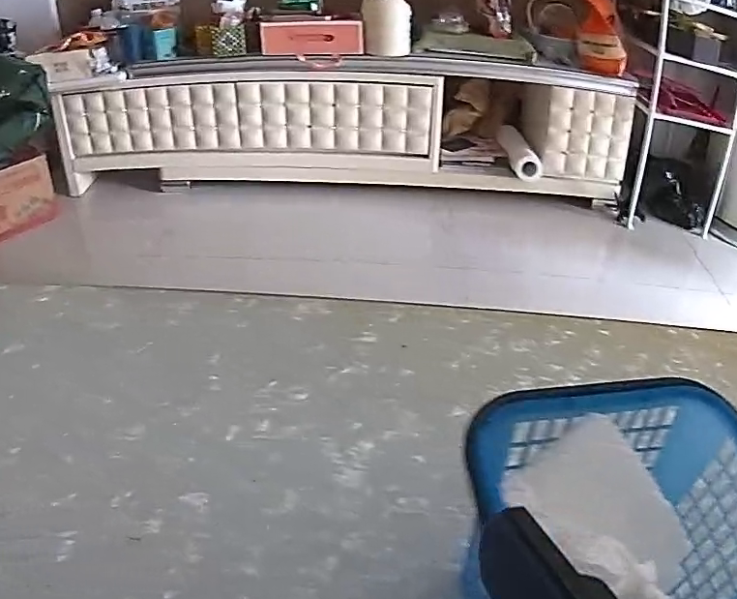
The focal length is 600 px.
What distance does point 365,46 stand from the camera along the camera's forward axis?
140.1 cm

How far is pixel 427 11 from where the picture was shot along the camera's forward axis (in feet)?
5.28

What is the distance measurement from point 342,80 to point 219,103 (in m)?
0.32

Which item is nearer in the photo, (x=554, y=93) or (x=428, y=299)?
(x=428, y=299)

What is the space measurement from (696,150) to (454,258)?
41.25 inches

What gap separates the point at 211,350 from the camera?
404 mm

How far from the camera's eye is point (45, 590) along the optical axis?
9.17 inches

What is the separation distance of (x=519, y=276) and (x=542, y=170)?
39.7cm

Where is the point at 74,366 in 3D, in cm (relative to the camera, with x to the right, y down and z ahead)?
(-20.3, 4.5, 37.5)

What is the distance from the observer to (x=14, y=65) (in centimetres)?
123.0

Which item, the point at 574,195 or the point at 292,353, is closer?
the point at 292,353

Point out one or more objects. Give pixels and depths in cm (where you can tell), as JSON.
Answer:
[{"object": "marble table", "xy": [183, 504], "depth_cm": 29.1}, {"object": "blue plastic basket", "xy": [732, 504]}]

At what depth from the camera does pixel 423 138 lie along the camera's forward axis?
1.54 m

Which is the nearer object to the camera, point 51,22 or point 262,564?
point 262,564

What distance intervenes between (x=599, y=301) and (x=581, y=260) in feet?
0.58

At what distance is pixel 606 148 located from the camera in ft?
5.12

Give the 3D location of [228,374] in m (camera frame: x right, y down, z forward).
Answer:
(-0.092, 0.050, 0.383)

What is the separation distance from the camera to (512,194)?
1763 mm
